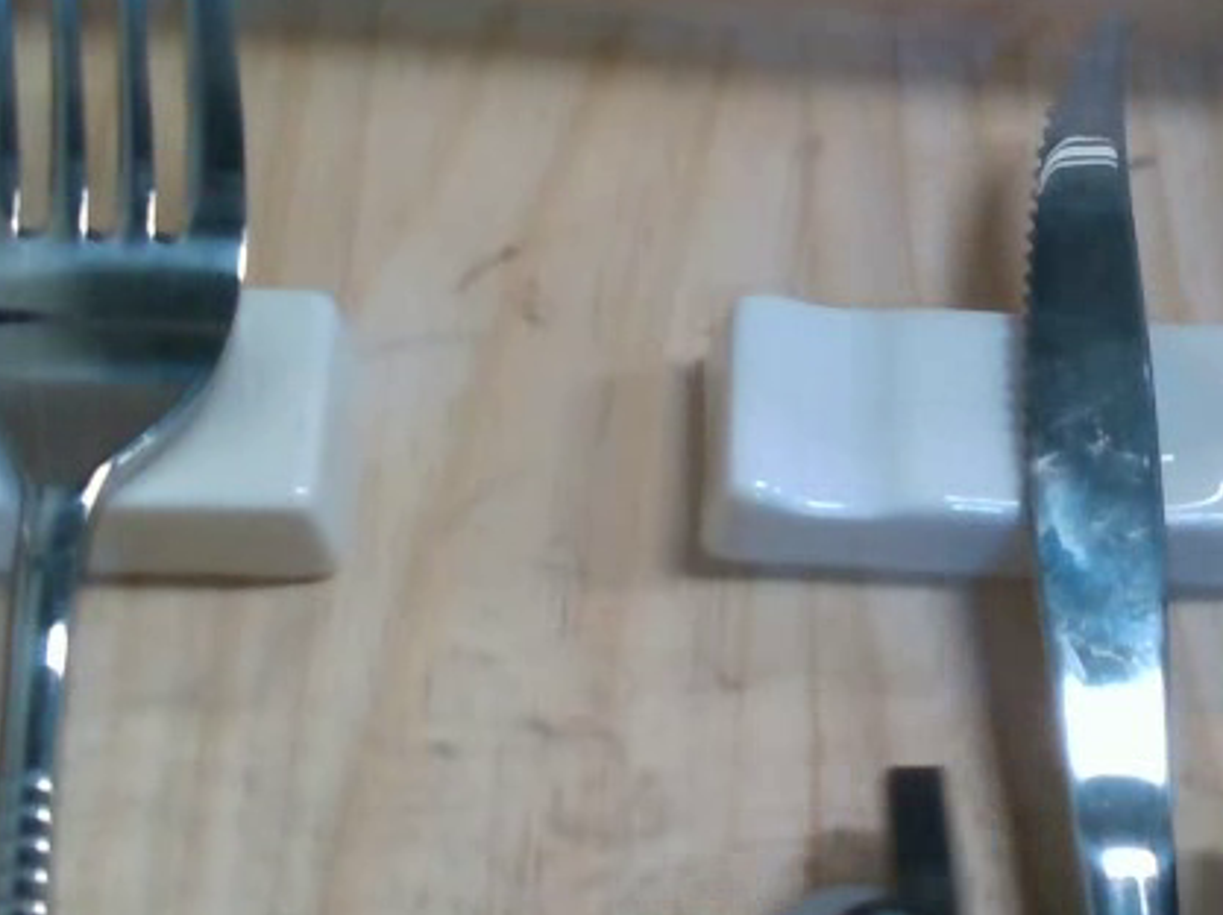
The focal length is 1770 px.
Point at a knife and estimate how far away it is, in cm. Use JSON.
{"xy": [1098, 546], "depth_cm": 21.5}
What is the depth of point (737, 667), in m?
0.222
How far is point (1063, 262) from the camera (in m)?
0.232
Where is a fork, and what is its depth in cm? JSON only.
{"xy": [45, 456], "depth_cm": 20.1}
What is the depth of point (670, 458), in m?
0.234
